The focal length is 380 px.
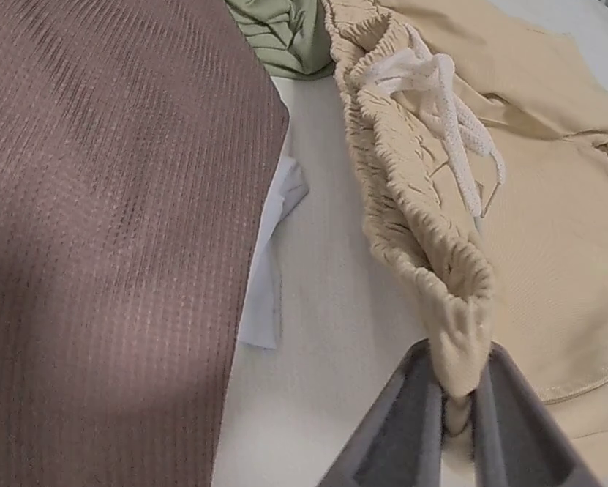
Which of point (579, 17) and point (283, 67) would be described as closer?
point (283, 67)

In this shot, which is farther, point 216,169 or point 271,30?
point 271,30

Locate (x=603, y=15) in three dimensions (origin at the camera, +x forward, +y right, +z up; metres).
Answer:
(0.757, 0.872, 0.674)

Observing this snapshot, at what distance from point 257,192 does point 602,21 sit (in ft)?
3.688

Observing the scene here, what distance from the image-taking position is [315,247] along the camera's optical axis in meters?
0.172

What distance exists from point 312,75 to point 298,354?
153 millimetres

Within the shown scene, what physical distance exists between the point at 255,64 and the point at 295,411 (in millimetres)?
154

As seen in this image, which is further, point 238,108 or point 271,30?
point 271,30

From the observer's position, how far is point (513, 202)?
197 mm

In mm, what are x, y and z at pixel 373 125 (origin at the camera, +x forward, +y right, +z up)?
(122, 22, 39)

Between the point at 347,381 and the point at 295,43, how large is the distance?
172mm

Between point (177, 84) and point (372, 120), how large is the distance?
82 mm

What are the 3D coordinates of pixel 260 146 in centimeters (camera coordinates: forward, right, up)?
(16.5, -2.0, 4.0)

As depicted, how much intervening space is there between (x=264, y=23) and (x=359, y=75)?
0.301 ft

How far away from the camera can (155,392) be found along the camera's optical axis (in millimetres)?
111

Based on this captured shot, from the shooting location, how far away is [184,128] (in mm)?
145

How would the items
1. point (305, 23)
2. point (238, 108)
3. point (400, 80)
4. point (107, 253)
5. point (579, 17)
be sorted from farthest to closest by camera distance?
point (579, 17), point (305, 23), point (238, 108), point (400, 80), point (107, 253)

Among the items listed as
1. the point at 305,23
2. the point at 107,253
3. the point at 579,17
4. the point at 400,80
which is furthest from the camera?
the point at 579,17

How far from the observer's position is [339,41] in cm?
16.2

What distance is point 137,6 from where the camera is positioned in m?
0.145

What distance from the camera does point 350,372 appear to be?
152mm

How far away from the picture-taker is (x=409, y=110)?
0.461ft

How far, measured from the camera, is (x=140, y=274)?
0.390 ft
